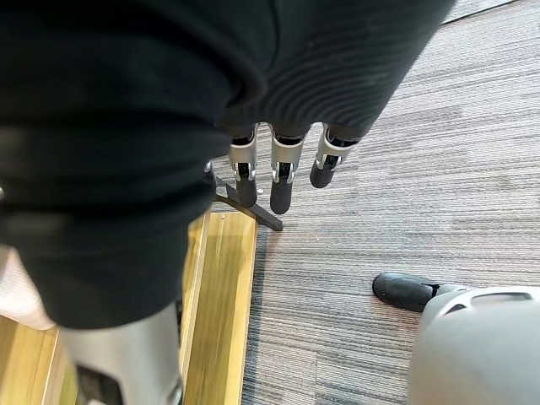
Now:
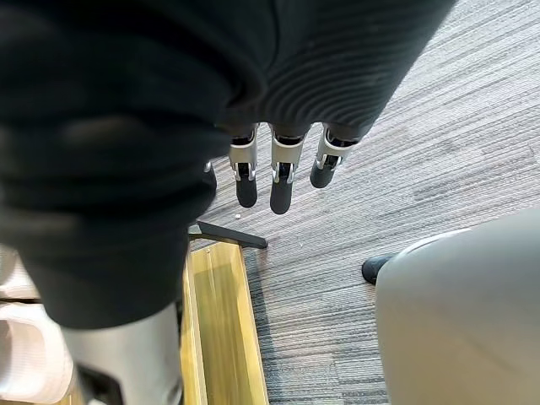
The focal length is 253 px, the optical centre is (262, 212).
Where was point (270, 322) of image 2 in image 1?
[263, 305]
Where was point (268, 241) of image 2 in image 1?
[285, 225]
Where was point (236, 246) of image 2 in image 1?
[253, 221]
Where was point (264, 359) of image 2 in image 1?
[248, 337]
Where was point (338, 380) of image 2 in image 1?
[315, 380]
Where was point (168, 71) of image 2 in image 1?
on the gripper
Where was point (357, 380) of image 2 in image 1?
[334, 385]
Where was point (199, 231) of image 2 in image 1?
[225, 194]
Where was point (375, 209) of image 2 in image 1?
[406, 225]
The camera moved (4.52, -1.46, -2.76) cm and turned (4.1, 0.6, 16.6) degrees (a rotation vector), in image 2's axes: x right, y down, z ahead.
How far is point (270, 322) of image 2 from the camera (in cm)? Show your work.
Match in image 1: (263, 305)
Lens distortion: small
Corrected for the turn = (263, 305) rotated by (-4.1, -0.6, -16.6) degrees = (290, 322)
Shift in x = 290 − 270 = 20 px
Pixels from centre = 290 − 262 = 28 px
Depth = (focal length × move right − pixels from centre × move ahead) / shift = (253 × 4.52 − 28 × (-2.76)) / 20 = (1143.56 − (-77.28)) / 20 = 1220.84 / 20 = 61.0 cm
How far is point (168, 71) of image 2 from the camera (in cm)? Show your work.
Match in image 1: it moves with the camera, so can't triangulate
Depth ≈ 3.8 cm
